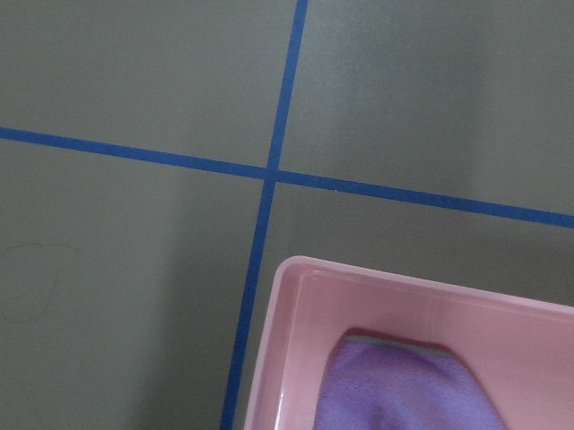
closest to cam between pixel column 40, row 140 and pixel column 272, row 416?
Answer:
pixel column 272, row 416
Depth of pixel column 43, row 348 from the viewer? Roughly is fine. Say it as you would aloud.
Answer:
fourteen inches
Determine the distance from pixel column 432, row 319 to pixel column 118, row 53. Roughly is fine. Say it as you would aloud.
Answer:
fourteen inches
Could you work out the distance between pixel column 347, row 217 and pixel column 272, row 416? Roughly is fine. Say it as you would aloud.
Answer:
seven inches
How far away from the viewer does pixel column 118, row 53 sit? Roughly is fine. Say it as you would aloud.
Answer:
fifteen inches
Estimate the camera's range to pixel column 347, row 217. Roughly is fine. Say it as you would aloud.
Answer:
fourteen inches
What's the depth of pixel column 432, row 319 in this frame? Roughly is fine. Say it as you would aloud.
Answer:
thirteen inches
